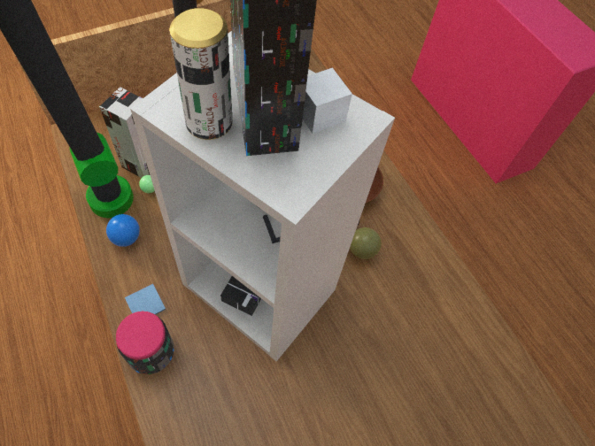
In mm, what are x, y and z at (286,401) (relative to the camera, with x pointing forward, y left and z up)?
(905, 20, -319)

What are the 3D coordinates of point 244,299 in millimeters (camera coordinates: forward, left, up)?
(945, 99, -144)

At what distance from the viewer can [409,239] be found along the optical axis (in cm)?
109.7

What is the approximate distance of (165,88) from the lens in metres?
0.59

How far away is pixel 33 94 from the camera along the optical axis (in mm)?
2260

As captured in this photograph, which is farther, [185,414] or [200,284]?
[200,284]

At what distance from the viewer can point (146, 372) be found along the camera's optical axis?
0.89m

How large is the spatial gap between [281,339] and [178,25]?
1.782 ft

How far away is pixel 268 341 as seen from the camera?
941 millimetres

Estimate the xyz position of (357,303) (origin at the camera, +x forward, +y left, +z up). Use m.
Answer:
(1.012, -0.118, -0.159)

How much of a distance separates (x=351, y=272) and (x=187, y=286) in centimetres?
33.3

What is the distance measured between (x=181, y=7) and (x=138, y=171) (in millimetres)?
376

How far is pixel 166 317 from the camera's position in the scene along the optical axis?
0.96m

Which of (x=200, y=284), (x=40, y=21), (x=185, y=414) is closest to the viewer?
(x=40, y=21)

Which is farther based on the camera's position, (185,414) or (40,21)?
(185,414)

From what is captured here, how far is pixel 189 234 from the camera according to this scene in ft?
2.52

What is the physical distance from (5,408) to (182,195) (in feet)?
4.24

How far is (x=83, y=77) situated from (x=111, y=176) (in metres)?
0.41

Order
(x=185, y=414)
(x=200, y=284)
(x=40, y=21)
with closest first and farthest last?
(x=40, y=21) → (x=185, y=414) → (x=200, y=284)

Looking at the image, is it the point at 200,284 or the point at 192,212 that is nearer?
the point at 192,212

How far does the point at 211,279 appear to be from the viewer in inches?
39.19

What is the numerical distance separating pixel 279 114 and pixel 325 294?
514mm

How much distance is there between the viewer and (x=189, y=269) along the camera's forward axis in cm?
94.5
